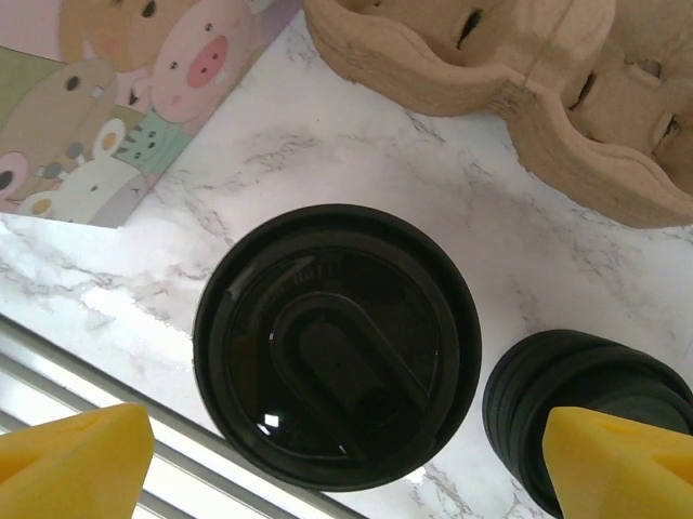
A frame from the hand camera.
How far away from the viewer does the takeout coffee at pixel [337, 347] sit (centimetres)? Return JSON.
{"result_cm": 11.7}
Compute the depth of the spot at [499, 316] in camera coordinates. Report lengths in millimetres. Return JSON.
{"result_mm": 239}
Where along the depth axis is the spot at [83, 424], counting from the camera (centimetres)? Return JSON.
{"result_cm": 8.0}
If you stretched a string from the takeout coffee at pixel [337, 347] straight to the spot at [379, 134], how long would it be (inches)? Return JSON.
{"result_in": 6.2}
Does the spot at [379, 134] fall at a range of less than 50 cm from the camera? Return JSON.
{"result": true}
